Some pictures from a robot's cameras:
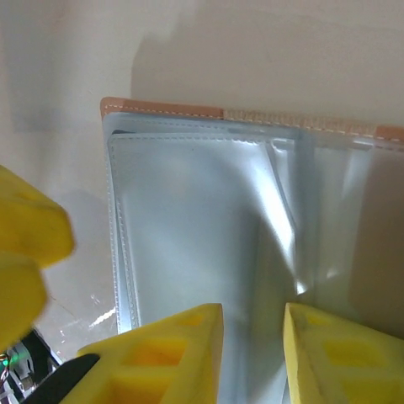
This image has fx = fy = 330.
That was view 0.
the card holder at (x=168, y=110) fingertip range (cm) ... 7.1
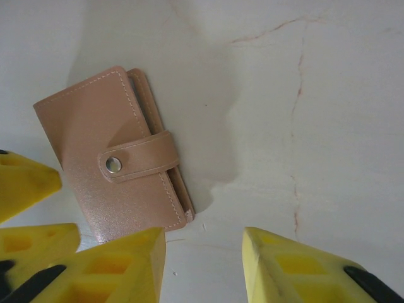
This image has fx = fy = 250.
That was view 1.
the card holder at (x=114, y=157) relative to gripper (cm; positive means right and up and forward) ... (-5.3, 0.4, 5.8)
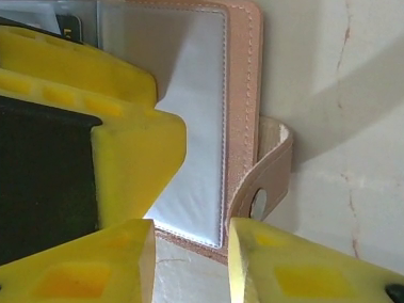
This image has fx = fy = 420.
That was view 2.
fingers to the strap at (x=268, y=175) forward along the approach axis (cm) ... 3.3
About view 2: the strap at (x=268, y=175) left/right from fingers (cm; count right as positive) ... 2.3
